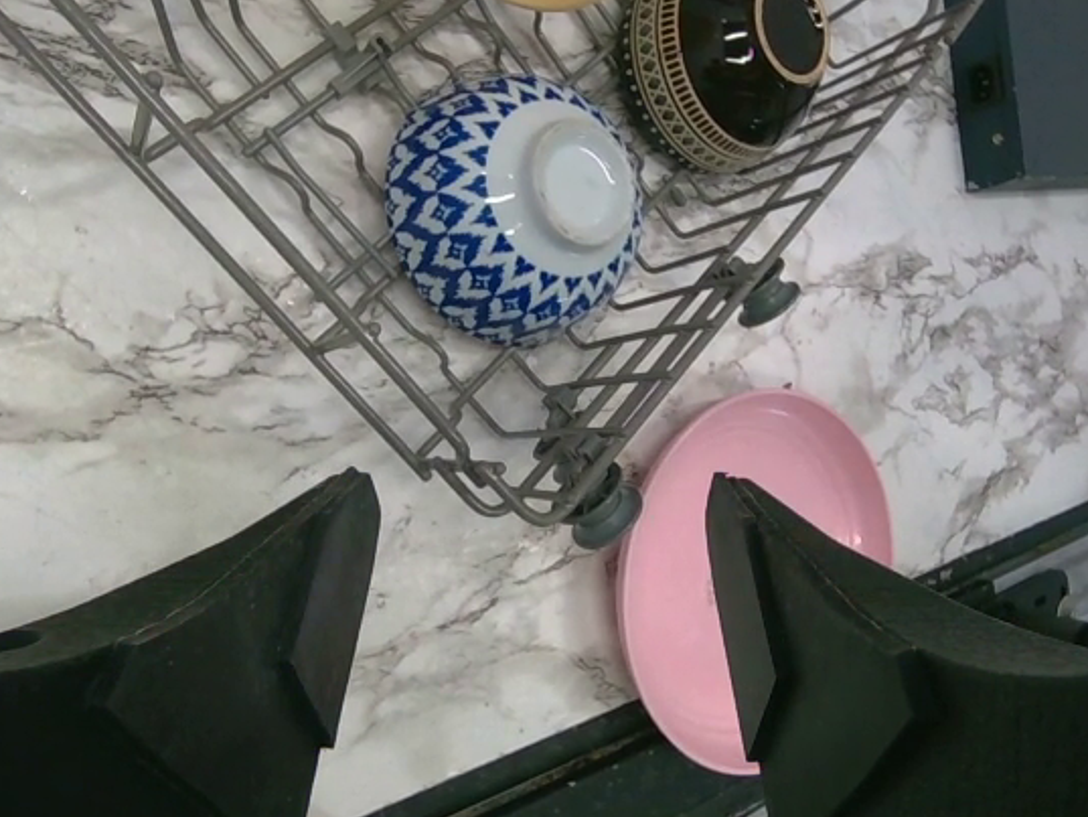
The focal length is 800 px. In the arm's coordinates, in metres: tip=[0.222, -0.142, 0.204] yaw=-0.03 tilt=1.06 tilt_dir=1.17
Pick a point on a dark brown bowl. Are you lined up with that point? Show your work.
Dark brown bowl: pixel (724, 35)
Spot straight below the gripper: (289, 474)
Error right in the image ~ 0.168 m
Error up in the image ~ 0.197 m
Image right, in the arm's axes = (cos(yaw), sin(yaw)) = (cos(-0.03), sin(-0.03)) = (1.000, -0.030)
Image up, in the arm's axes = (-sin(yaw), cos(yaw)) = (0.030, 1.000)
Move = error right * image right + error up * image up = 0.168 * (1.000, -0.030) + 0.197 * (0.030, 1.000) = (0.174, 0.192) m
New position = tip + move = (0.222, -0.142) + (0.174, 0.192) = (0.396, 0.050) m
Distance to move = sqrt(0.174**2 + 0.192**2) = 0.259 m
Lined up (within 0.02 m)? 0.259 >= 0.02, so no
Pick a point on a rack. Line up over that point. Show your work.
Rack: pixel (266, 51)
Spot straight below the gripper: (289, 474)
Error right in the image ~ -0.016 m
Error up in the image ~ 0.164 m
Image right, in the arm's axes = (cos(yaw), sin(yaw)) = (cos(-0.03), sin(-0.03)) = (1.000, -0.030)
Image up, in the arm's axes = (-sin(yaw), cos(yaw)) = (0.030, 1.000)
Move = error right * image right + error up * image up = -0.016 * (1.000, -0.030) + 0.164 * (0.030, 1.000) = (-0.011, 0.164) m
New position = tip + move = (0.222, -0.142) + (-0.011, 0.164) = (0.211, 0.022) m
Distance to move = sqrt((-0.011)**2 + 0.164**2) = 0.164 m
Lined up already (within 0.02 m)? 0.164 >= 0.02, so no
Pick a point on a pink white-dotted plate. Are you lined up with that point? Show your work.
Pink white-dotted plate: pixel (779, 440)
Spot straight below the gripper: (289, 474)
Error right in the image ~ 0.272 m
Error up in the image ~ 0.016 m
Image right, in the arm's axes = (cos(yaw), sin(yaw)) = (cos(-0.03), sin(-0.03)) = (1.000, -0.030)
Image up, in the arm's axes = (-sin(yaw), cos(yaw)) = (0.030, 1.000)
Move = error right * image right + error up * image up = 0.272 * (1.000, -0.030) + 0.016 * (0.030, 1.000) = (0.272, 0.008) m
New position = tip + move = (0.222, -0.142) + (0.272, 0.008) = (0.494, -0.134) m
Distance to move = sqrt(0.272**2 + 0.008**2) = 0.272 m
Lined up (within 0.02 m)? 0.272 >= 0.02, so no
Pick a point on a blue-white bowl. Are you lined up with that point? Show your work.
Blue-white bowl: pixel (513, 193)
Spot straight below the gripper: (289, 474)
Error right in the image ~ 0.062 m
Error up in the image ~ 0.104 m
Image right, in the arm's axes = (cos(yaw), sin(yaw)) = (cos(-0.03), sin(-0.03)) = (1.000, -0.030)
Image up, in the arm's axes = (-sin(yaw), cos(yaw)) = (0.030, 1.000)
Move = error right * image right + error up * image up = 0.062 * (1.000, -0.030) + 0.104 * (0.030, 1.000) = (0.065, 0.102) m
New position = tip + move = (0.222, -0.142) + (0.065, 0.102) = (0.287, -0.040) m
Distance to move = sqrt(0.065**2 + 0.102**2) = 0.121 m
Lined up (within 0.02 m)? 0.121 >= 0.02, so no
